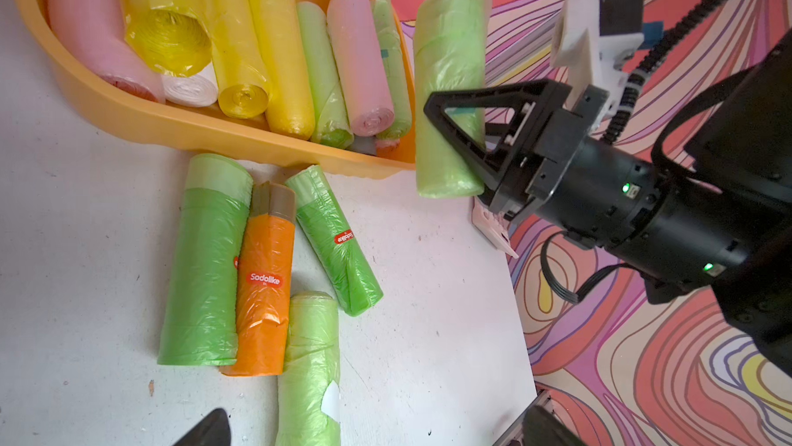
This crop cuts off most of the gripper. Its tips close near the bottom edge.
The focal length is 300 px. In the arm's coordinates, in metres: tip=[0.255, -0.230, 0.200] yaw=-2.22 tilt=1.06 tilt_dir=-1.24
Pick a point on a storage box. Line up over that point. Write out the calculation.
Storage box: pixel (168, 122)
Going straight down, the gripper lands at: (197, 396)
Offset right in the picture ≈ -0.063 m
Offset up in the picture ≈ 0.151 m
Picture right, in the arm's axes = (cos(yaw), sin(yaw)) = (cos(-2.22), sin(-2.22)) = (-0.605, -0.797)
Picture up, in the arm's axes = (-sin(yaw), cos(yaw)) = (0.797, -0.605)
Move = offset right · picture right + offset up · picture up = -0.063 · (-0.605, -0.797) + 0.151 · (0.797, -0.605) = (0.158, -0.041) m
Goal = tip + move = (0.255, -0.230) + (0.158, -0.041) = (0.413, -0.271) m
Length of the move = √(0.158² + (-0.041)²) = 0.163 m
Lined up before the move (within 0.02 m)? 0.163 ≥ 0.02, so no
